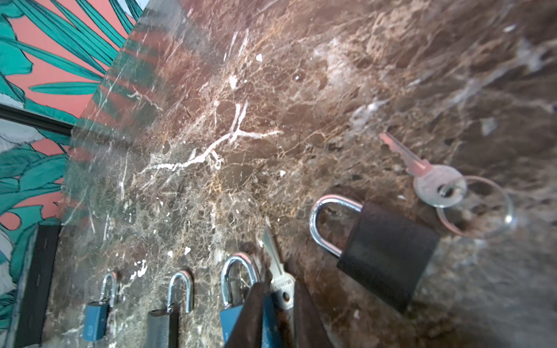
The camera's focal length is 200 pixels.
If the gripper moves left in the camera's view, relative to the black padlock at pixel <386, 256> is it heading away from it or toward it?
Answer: away from it
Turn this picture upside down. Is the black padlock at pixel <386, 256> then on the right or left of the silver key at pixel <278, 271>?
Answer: left
